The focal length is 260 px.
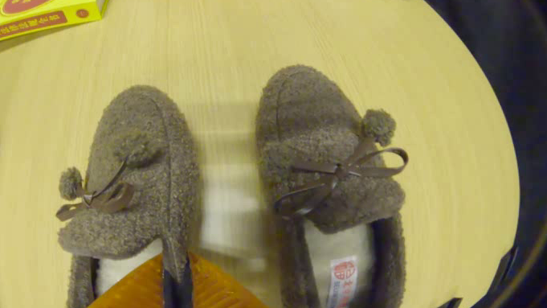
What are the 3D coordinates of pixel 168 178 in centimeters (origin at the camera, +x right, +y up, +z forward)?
(-5.4, -1.5, 12.7)

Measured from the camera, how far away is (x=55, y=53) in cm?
21.5

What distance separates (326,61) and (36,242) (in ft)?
1.150

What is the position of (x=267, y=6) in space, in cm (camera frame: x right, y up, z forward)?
(0.9, 21.0, 28.1)

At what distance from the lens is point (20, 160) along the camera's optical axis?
162 mm

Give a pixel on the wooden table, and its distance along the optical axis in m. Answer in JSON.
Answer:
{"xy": [227, 37], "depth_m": 0.255}

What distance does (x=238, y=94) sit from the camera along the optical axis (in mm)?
230

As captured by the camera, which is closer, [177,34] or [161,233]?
[161,233]

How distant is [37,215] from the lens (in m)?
0.151

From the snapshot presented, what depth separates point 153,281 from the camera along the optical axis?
0.316ft

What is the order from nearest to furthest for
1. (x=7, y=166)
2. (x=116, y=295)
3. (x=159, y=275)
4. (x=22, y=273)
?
1. (x=116, y=295)
2. (x=159, y=275)
3. (x=22, y=273)
4. (x=7, y=166)

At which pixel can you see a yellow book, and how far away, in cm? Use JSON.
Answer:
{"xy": [36, 2], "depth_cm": 18.2}

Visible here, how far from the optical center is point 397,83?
26.1 centimetres

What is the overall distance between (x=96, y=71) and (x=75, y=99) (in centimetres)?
4.4

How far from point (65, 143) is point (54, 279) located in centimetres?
15.1

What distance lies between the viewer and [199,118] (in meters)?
0.216

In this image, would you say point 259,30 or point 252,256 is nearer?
point 252,256

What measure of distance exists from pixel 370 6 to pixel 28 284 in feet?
1.895

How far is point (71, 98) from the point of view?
199mm
